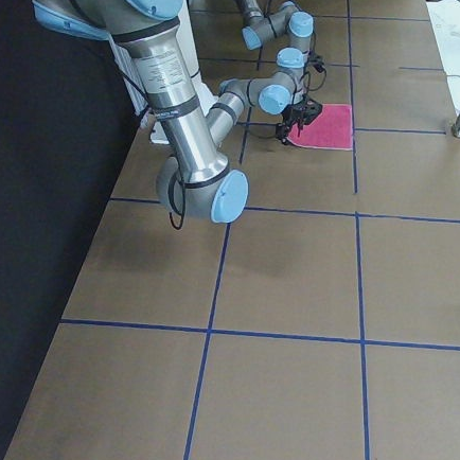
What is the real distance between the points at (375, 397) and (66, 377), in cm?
75.5
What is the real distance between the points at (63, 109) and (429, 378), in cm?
122.0
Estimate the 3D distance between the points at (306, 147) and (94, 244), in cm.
76.8
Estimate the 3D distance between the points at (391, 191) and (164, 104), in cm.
82.9
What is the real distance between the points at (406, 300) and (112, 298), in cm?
80.8
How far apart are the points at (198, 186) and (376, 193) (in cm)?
68.5
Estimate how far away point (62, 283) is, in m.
1.204
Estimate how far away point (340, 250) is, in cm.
116.2
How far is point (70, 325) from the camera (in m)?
1.026
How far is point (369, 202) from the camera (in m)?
1.265
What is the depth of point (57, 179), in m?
1.126
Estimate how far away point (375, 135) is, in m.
1.447
